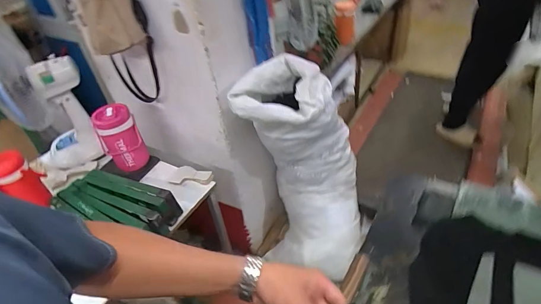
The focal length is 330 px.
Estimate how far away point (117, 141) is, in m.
1.238
